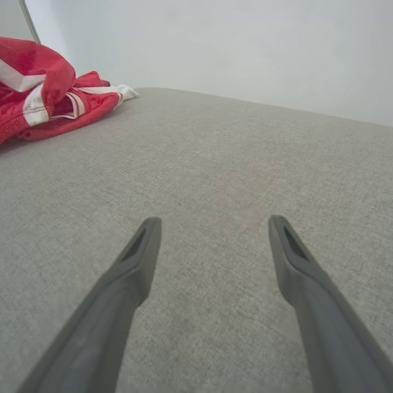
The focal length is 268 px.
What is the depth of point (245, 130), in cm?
30.8
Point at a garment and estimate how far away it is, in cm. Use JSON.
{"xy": [11, 92], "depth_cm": 33.9}
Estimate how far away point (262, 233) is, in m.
0.183
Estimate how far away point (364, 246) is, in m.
0.167
